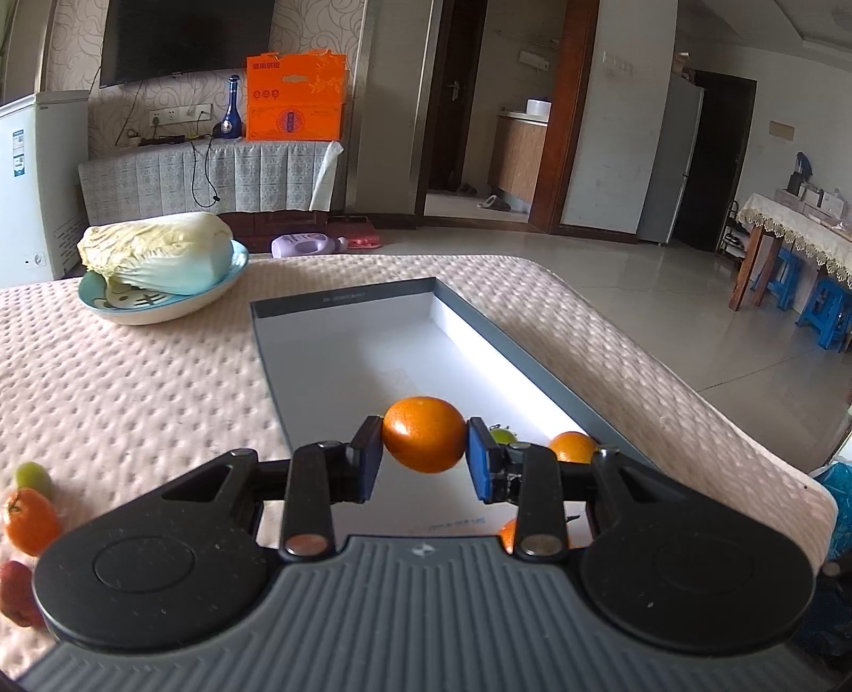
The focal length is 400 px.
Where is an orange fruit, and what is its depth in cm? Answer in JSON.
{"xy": [424, 431], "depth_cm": 13.5}
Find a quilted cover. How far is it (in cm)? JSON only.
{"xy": [120, 409], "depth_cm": 22.4}
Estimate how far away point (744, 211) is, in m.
1.72
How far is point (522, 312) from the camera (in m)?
0.43
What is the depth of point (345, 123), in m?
1.80
